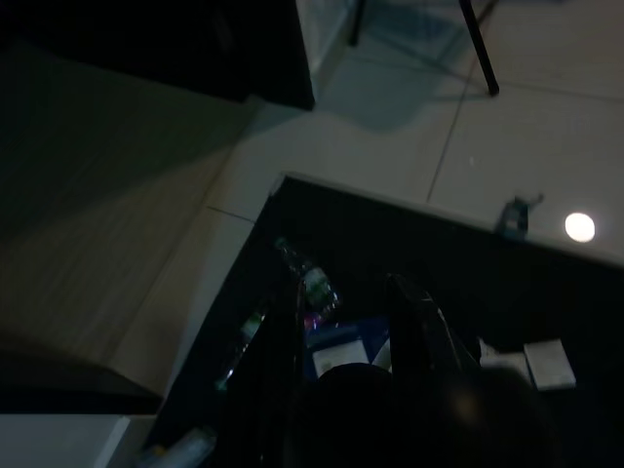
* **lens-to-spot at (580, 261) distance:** 0.746 m.
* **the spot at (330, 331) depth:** 0.738 m.
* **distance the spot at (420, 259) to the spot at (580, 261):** 0.294 m.
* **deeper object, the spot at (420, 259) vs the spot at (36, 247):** The spot at (36, 247).
